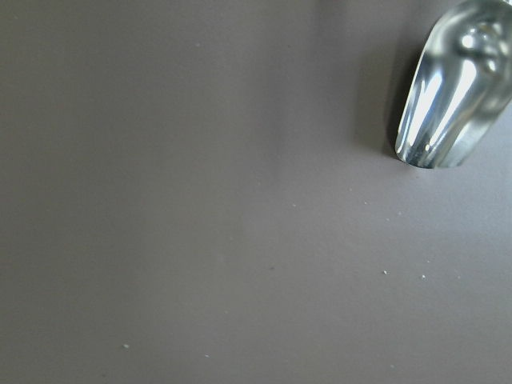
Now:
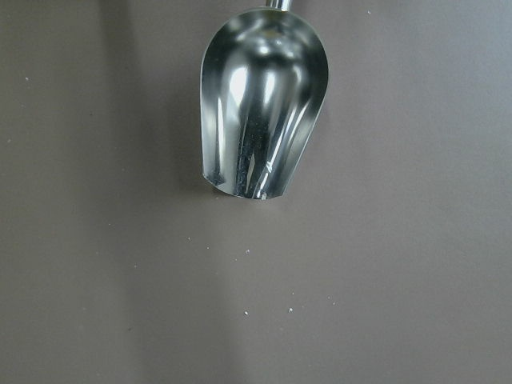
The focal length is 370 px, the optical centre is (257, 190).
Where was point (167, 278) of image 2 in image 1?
[322, 223]
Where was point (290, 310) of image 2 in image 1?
[423, 276]
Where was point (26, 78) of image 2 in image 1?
out of view
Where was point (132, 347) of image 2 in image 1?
[270, 287]
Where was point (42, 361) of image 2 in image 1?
[170, 287]
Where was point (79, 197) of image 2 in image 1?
[256, 122]
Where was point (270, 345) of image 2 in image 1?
[398, 307]
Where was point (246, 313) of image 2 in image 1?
[385, 272]
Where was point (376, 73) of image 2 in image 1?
out of view
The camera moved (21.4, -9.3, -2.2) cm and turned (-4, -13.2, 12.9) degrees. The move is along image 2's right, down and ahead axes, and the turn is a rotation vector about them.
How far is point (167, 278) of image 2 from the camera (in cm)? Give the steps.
Match in image 1: (322, 223)
Lens distortion: small
Corrected for the turn = (322, 223) rotated by (4, 13.2, -12.9) degrees = (418, 172)
Disparity in x = 418 − 167 = 251 px
Pixels from centre = 418 − 257 = 161 px
Depth = (focal length × move right − pixels from centre × move ahead) / disparity = (370 × 21.4 − 161 × (-2.2)) / 251 = (7918 − (-354.2)) / 251 = 8272.2 / 251 = 33.0 cm
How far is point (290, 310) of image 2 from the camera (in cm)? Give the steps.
Match in image 1: (423, 276)
Lens distortion: small
Corrected for the turn = (423, 276) rotated by (4, 13.2, -12.9) degrees = (551, 205)
Disparity in x = 551 − 290 = 261 px
Pixels from centre = 551 − 257 = 294 px
Depth = (focal length × move right − pixels from centre × move ahead) / disparity = (370 × 21.4 − 294 × (-2.2)) / 261 = (7918 − (-646.8)) / 261 = 8564.8 / 261 = 32.8 cm
